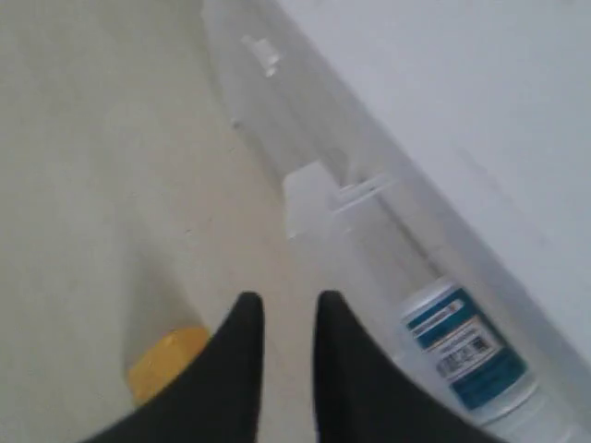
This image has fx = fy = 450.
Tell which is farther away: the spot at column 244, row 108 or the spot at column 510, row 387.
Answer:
The spot at column 244, row 108.
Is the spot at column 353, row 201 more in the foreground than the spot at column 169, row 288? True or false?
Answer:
true
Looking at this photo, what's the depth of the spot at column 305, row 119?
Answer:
It's roughly 27.2cm from the lens.
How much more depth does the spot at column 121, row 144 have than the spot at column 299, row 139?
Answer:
Something like 14.4cm.
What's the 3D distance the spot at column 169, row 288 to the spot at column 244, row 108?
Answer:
Close to 16.9cm.
